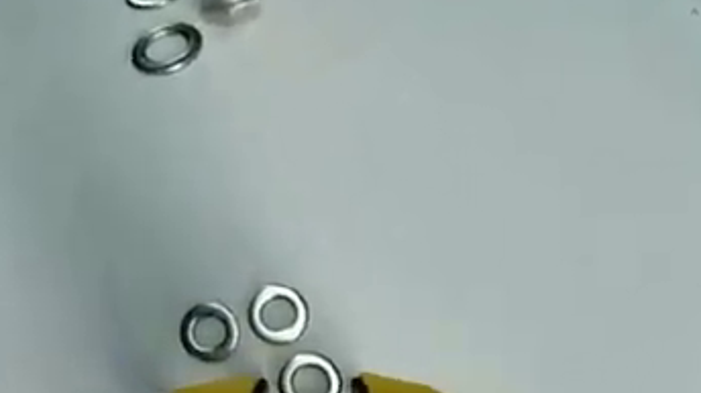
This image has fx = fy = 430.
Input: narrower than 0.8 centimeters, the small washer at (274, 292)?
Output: No.
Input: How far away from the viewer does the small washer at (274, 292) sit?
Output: 13.7 centimeters.
